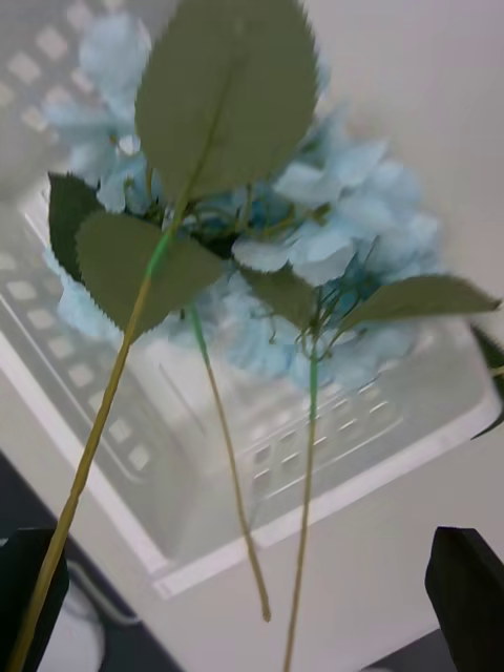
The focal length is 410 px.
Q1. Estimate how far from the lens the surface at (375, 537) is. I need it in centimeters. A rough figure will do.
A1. 38 centimeters

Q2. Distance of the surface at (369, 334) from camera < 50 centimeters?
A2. yes

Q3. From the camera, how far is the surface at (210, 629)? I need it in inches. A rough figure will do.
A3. 17 inches

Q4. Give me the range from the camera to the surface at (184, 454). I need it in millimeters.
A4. 370 millimeters

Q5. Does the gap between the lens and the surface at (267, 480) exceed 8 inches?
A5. yes

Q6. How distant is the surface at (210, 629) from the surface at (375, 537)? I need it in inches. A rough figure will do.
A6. 8 inches

